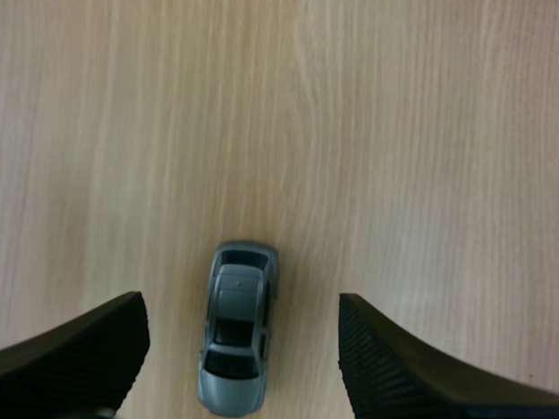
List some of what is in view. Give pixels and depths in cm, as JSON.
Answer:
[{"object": "car", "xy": [236, 327], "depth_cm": 12.4}]

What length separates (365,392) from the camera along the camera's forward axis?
0.088 meters

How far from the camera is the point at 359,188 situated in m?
0.149

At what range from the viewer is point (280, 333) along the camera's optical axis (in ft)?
0.480

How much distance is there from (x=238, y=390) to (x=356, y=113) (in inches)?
4.79

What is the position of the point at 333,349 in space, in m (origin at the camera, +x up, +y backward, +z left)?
(-0.060, -0.147, -0.023)

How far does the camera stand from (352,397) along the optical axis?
9.8cm

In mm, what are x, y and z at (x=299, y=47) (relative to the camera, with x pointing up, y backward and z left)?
(70, -150, -9)

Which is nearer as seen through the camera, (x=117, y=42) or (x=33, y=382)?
(x=33, y=382)

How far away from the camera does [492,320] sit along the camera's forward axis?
0.487 ft

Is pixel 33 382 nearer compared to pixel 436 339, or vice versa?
pixel 33 382

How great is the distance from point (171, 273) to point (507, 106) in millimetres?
164

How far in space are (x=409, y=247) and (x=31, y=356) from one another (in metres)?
0.133

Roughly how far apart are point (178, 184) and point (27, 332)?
0.089 metres

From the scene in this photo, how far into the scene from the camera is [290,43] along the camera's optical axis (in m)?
0.150

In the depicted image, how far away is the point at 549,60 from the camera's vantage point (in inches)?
6.00

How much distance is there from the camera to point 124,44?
0.486 ft
